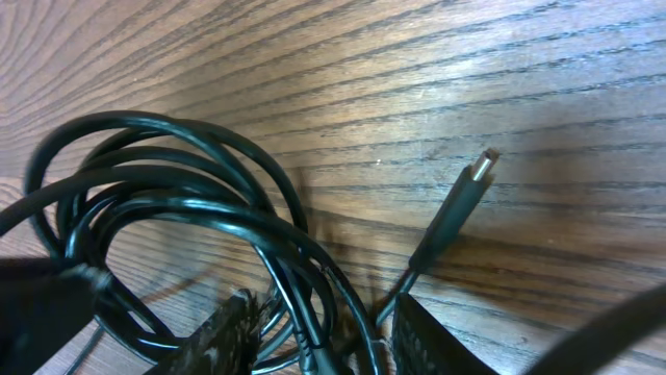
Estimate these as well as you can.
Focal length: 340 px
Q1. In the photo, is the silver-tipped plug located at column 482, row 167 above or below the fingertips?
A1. above

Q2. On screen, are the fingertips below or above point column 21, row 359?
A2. above

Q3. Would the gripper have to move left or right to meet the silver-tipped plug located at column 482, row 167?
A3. right

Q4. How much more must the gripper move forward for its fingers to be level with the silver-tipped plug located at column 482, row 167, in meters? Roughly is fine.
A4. 0.02

